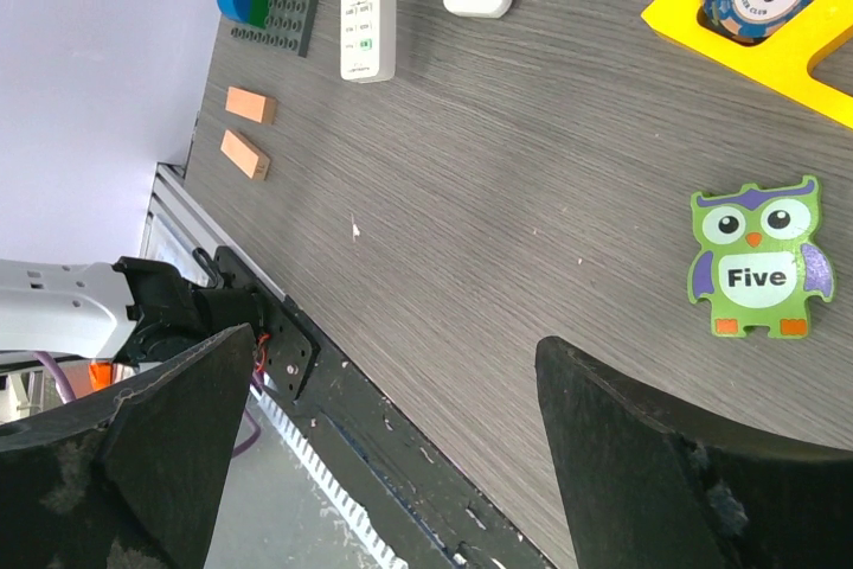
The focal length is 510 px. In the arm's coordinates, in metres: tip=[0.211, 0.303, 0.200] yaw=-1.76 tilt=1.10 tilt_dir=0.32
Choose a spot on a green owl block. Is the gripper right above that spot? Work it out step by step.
Green owl block: at (759, 269)
Spot straight below the gripper: (628, 320)
Error right in the image ≈ 0.064 m
Error up in the image ≈ 0.026 m
Image right, in the arm's axes = (cos(yaw), sin(yaw)) = (cos(-1.76), sin(-1.76)) = (-0.188, -0.982)
Image up, in the arm's axes = (-sin(yaw), cos(yaw)) = (0.982, -0.188)
Move = error right × image right + error up × image up = 0.064 × (-0.188, -0.982) + 0.026 × (0.982, -0.188) = (0.013, -0.068) m
New position = tip + move = (0.211, 0.303) + (0.013, -0.068) = (0.224, 0.235) m
Length of the move = √(0.013² + (-0.068)²) = 0.069 m
Lined up (within 0.02 m)? 0.069 ≥ 0.02, so no
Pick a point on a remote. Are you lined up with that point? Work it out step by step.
Remote: at (369, 74)
Spot straight below the gripper: (628, 320)
Error right in the image ≈ -0.149 m
Error up in the image ≈ 0.163 m
Image right, in the arm's axes = (cos(yaw), sin(yaw)) = (cos(-1.76), sin(-1.76)) = (-0.188, -0.982)
Image up, in the arm's axes = (-sin(yaw), cos(yaw)) = (0.982, -0.188)
Move = error right × image right + error up × image up = -0.149 × (-0.188, -0.982) + 0.163 × (0.982, -0.188) = (0.188, 0.116) m
New position = tip + move = (0.211, 0.303) + (0.188, 0.116) = (0.399, 0.419) m
Length of the move = √(0.188² + 0.116²) = 0.221 m
Lined up (within 0.02 m)? 0.221 ≥ 0.02, so no
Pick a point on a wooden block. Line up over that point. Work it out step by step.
Wooden block: at (241, 148)
Spot straight below the gripper: (628, 320)
Error right in the image ≈ -0.377 m
Error up in the image ≈ 0.162 m
Image right, in the arm's axes = (cos(yaw), sin(yaw)) = (cos(-1.76), sin(-1.76)) = (-0.188, -0.982)
Image up, in the arm's axes = (-sin(yaw), cos(yaw)) = (0.982, -0.188)
Move = error right × image right + error up × image up = -0.377 × (-0.188, -0.982) + 0.162 × (0.982, -0.188) = (0.230, 0.340) m
New position = tip + move = (0.211, 0.303) + (0.230, 0.340) = (0.441, 0.643) m
Length of the move = √(0.230² + 0.340²) = 0.410 m
Lined up before moving (within 0.02 m)? 0.410 ≥ 0.02, so no
